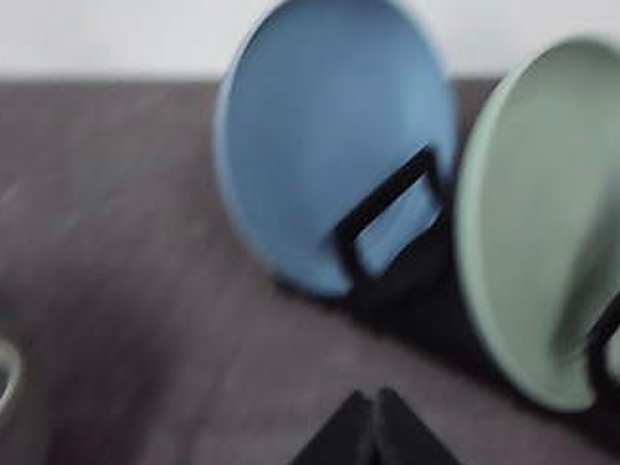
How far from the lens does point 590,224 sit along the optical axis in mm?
488

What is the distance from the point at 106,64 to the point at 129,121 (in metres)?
0.114

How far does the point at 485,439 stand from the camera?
1.591 ft

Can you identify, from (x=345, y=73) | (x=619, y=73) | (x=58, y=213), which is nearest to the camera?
(x=619, y=73)

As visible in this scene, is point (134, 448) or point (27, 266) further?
point (27, 266)

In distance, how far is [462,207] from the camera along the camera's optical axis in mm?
401

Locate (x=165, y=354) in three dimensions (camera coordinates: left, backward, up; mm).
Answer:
(96, -587, -81)

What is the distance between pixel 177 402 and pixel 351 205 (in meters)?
0.169

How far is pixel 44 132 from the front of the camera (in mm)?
850

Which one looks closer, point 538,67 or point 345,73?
point 538,67

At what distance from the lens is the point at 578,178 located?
0.481 meters

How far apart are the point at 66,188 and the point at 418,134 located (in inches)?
13.03

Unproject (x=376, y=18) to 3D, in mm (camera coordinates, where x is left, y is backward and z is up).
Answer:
(-43, -560, 140)

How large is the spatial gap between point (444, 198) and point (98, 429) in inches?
10.68

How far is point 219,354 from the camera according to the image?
575 millimetres

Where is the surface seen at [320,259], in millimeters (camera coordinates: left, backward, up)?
(-7, -558, -17)

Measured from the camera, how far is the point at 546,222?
0.463 meters

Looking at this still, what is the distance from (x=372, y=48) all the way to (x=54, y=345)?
298 mm

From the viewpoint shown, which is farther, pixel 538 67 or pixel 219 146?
pixel 219 146

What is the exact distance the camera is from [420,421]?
115 mm

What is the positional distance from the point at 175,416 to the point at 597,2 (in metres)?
0.472

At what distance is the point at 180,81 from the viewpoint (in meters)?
0.881

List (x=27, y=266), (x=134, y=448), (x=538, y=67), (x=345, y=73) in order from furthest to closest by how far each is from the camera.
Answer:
(x=27, y=266) > (x=345, y=73) > (x=134, y=448) > (x=538, y=67)
